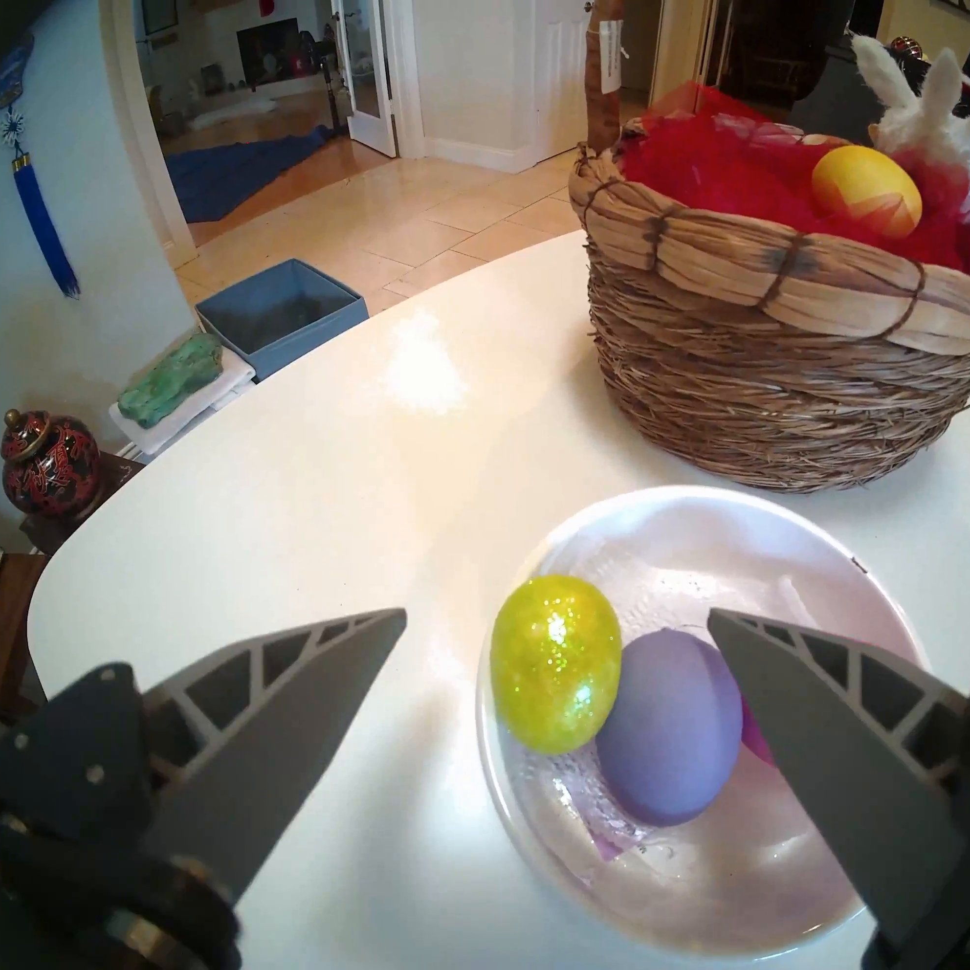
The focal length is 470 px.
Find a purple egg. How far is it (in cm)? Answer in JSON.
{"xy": [667, 742], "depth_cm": 11.7}
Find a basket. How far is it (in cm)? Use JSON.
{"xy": [784, 358], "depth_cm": 16.9}
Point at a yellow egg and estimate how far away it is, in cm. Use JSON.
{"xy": [858, 183], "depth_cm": 18.2}
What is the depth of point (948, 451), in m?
0.26
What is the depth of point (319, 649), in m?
0.08
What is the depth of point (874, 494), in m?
0.24
